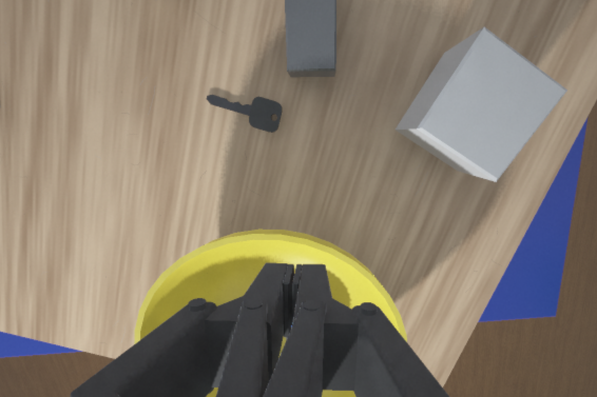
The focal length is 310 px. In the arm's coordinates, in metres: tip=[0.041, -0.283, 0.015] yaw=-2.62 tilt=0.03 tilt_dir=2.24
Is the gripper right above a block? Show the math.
Block: pixel (310, 26)
Where the gripper would land: (304, 239)
Error right in the image ≈ 0.003 m
Error up in the image ≈ 0.109 m
Image right, in the arm's axes = (cos(yaw), sin(yaw)) = (cos(-2.62), sin(-2.62)) = (-0.867, -0.498)
Image up, in the arm's axes = (-sin(yaw), cos(yaw)) = (0.498, -0.867)
Move = error right · image right + error up · image up = 0.003 · (-0.867, -0.498) + 0.109 · (0.498, -0.867) = (0.052, -0.096) m
New position = tip + move = (0.041, -0.283) + (0.052, -0.096) = (0.093, -0.379) m
Distance to move = √(0.052² + (-0.096)²) = 0.109 m
Lined up (within 0.02 m)? 0.109 ≥ 0.02, so no
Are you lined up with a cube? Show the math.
Cube: pixel (480, 105)
Where the gripper would land: (304, 239)
Error right in the image ≈ 0.081 m
Error up in the image ≈ 0.071 m
Image right, in the arm's axes = (cos(yaw), sin(yaw)) = (cos(-2.62), sin(-2.62)) = (-0.867, -0.498)
Image up, in the arm's axes = (-sin(yaw), cos(yaw)) = (0.498, -0.867)
Move = error right · image right + error up · image up = 0.081 · (-0.867, -0.498) + 0.071 · (0.498, -0.867) = (-0.035, -0.102) m
New position = tip + move = (0.041, -0.283) + (-0.035, -0.102) = (0.006, -0.385) m
Distance to move = √((-0.035)² + (-0.102)²) = 0.108 m
Lined up (within 0.02 m)? 0.108 ≥ 0.02, so no
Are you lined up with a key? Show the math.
Key: pixel (254, 111)
Where the gripper would land: (304, 239)
Error right in the image ≈ -0.031 m
Error up in the image ≈ 0.070 m
Image right, in the arm's axes = (cos(yaw), sin(yaw)) = (cos(-2.62), sin(-2.62)) = (-0.867, -0.498)
Image up, in the arm's axes = (-sin(yaw), cos(yaw)) = (0.498, -0.867)
Move = error right · image right + error up · image up = -0.031 · (-0.867, -0.498) + 0.070 · (0.498, -0.867) = (0.062, -0.045) m
New position = tip + move = (0.041, -0.283) + (0.062, -0.045) = (0.103, -0.328) m
Distance to move = √(0.062² + (-0.045)²) = 0.077 m
Lined up (within 0.02 m)? 0.077 ≥ 0.02, so no
